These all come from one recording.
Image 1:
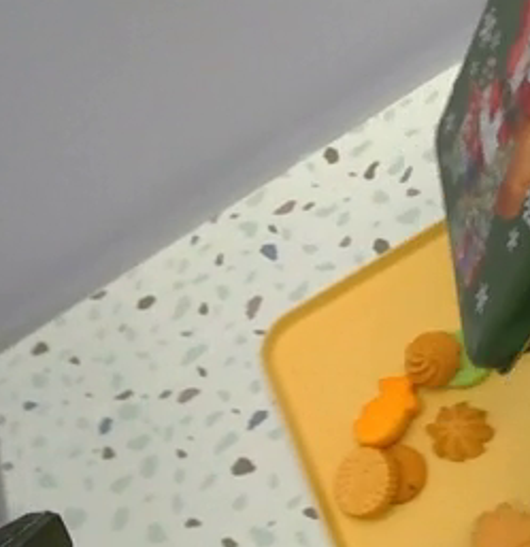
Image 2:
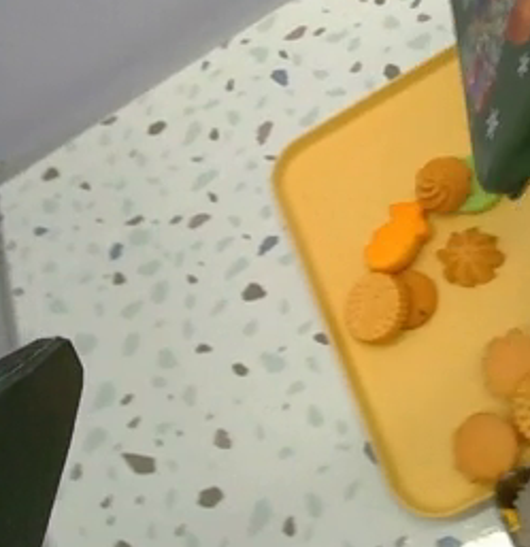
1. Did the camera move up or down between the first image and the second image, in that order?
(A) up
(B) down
(B) down
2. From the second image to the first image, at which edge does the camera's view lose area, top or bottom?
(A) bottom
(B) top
(A) bottom
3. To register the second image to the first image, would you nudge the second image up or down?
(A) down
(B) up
(A) down
